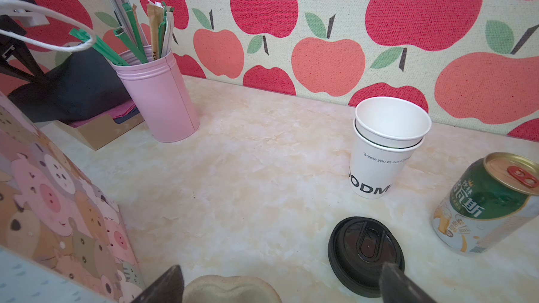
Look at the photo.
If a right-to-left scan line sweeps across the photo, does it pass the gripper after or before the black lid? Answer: after
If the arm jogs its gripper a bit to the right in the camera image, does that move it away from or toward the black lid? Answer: toward
